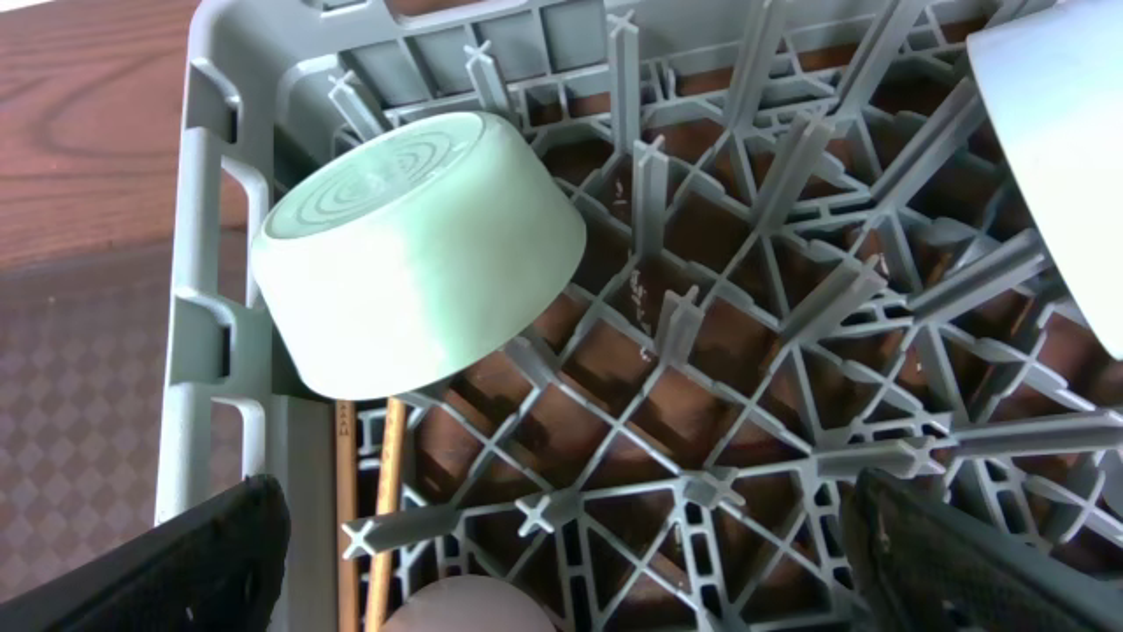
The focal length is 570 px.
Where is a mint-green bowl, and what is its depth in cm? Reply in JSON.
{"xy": [413, 248], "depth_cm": 16.2}
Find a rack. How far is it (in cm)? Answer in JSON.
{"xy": [202, 264], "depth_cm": 19.3}
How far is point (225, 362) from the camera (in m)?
0.197
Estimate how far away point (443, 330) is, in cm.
16.6
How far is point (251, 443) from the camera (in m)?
0.200
